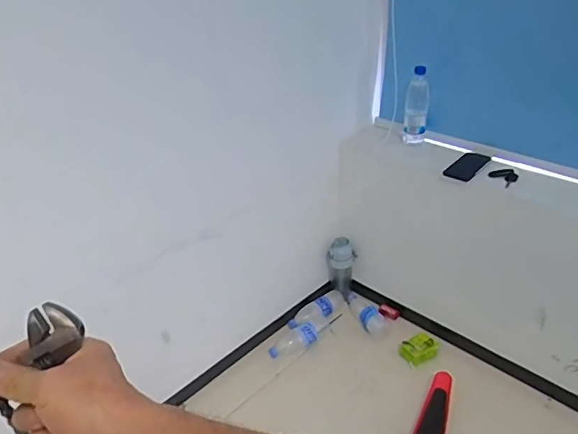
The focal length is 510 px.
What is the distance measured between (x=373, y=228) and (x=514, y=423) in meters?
0.67

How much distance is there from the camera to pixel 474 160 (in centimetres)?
134.9

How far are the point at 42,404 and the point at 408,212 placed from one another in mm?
1252

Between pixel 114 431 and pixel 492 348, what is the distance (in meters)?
1.38

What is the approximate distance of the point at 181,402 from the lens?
1.37 metres

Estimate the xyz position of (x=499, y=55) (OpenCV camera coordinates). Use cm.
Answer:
(46.6, -35.7, 111.9)

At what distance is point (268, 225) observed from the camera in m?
1.53

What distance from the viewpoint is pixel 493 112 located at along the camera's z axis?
137.5 centimetres

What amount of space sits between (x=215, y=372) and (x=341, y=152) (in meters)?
0.74

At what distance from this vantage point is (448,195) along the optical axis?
134.8 cm

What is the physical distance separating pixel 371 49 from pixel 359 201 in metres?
0.46

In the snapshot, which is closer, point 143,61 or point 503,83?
point 503,83

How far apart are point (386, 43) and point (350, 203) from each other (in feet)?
1.60

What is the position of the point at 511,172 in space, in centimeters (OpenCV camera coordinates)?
(56.1, -11.3, 127.5)

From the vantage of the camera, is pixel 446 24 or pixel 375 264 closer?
pixel 446 24

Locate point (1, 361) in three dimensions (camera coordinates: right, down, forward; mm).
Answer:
(-219, 110, 397)

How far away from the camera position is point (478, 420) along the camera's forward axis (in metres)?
1.31

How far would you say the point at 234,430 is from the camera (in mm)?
363

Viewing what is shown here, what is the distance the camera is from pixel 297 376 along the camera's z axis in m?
1.58

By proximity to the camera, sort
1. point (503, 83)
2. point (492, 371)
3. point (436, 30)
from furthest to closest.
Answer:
point (492, 371)
point (436, 30)
point (503, 83)

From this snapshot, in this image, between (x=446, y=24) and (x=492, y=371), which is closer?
(x=446, y=24)

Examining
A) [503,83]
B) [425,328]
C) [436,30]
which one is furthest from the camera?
[425,328]

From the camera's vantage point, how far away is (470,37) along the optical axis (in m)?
1.20
